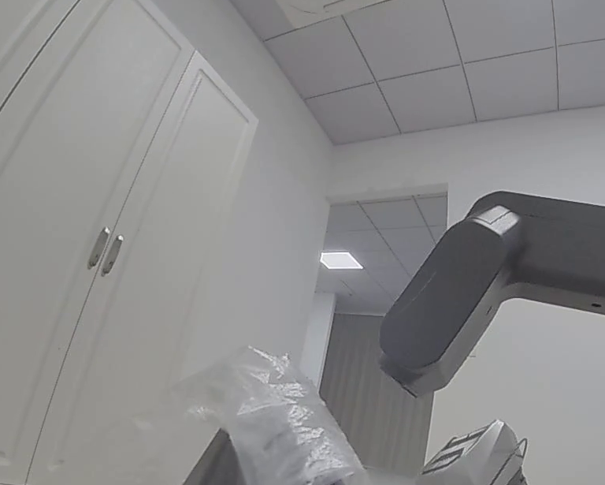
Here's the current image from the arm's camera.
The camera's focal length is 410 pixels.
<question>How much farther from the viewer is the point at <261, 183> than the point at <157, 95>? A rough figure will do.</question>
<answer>1.4 m.</answer>
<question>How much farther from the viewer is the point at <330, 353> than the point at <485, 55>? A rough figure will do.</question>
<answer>4.7 m.</answer>
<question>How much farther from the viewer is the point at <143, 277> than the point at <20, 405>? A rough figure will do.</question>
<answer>0.3 m.</answer>
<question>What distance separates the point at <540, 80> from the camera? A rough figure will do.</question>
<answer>2.4 m.</answer>
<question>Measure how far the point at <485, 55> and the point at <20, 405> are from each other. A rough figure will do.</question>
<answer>2.8 m.</answer>
